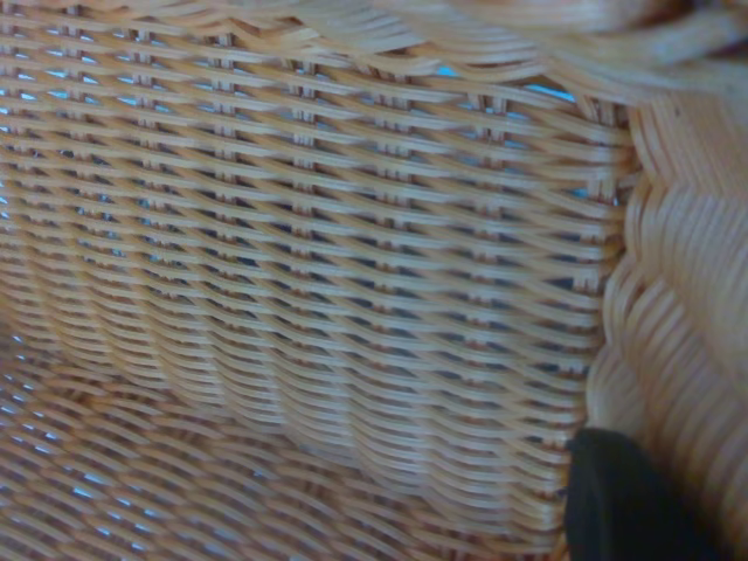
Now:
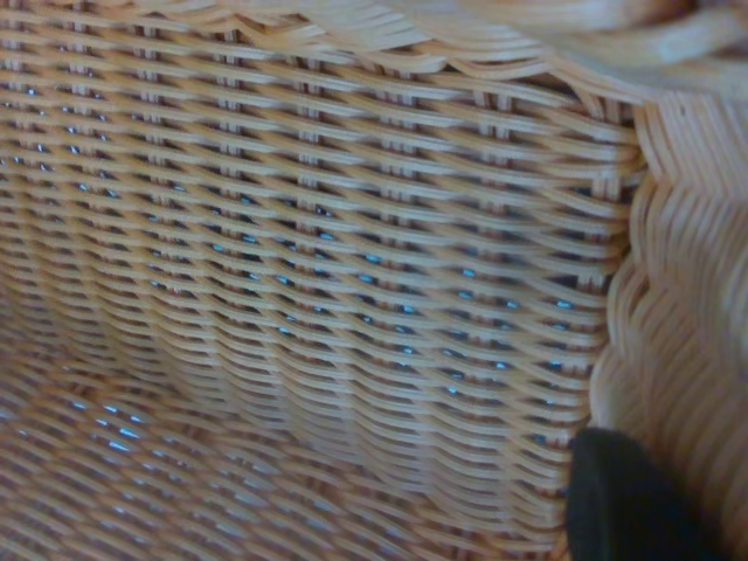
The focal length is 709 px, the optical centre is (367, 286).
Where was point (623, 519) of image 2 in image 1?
on the gripper
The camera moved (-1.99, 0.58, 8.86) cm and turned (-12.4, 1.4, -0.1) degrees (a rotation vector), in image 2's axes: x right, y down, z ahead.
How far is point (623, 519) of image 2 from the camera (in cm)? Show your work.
In image 1: it moves with the camera, so can't triangulate
Depth by eye ~ 9.3 cm
